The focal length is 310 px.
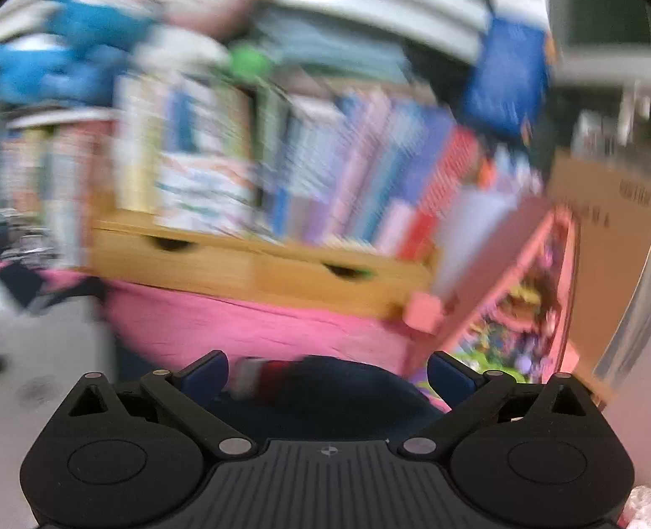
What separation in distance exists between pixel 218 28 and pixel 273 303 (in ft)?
1.385

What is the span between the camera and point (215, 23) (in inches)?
13.83

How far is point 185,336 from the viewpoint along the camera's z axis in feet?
1.041

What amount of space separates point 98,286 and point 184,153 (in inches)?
8.18

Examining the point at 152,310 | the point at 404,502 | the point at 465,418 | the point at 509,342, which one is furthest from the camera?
the point at 152,310

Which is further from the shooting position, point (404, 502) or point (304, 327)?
point (304, 327)

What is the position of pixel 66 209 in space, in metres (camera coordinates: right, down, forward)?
(-0.384, -0.087, 0.350)

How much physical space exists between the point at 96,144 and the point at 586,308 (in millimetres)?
656

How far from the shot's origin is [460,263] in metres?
0.388

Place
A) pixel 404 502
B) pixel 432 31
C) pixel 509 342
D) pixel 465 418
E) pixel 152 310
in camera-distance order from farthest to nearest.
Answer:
1. pixel 432 31
2. pixel 152 310
3. pixel 509 342
4. pixel 465 418
5. pixel 404 502

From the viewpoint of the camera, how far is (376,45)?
467 mm

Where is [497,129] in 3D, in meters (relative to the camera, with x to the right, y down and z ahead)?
(0.235, -0.189, 0.362)

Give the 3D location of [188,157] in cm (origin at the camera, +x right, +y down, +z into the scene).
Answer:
(-18.6, -14.7, 38.7)

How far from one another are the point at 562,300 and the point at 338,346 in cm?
25.2

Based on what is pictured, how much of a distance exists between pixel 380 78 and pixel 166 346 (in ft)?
1.448

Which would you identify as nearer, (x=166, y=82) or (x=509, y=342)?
(x=509, y=342)

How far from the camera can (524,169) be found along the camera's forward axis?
14.04 inches

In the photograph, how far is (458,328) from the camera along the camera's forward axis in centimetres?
28.6

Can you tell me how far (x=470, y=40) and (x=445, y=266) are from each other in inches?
18.09

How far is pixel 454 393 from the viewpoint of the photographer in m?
0.098

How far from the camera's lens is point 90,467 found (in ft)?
0.123

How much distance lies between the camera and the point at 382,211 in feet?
1.388
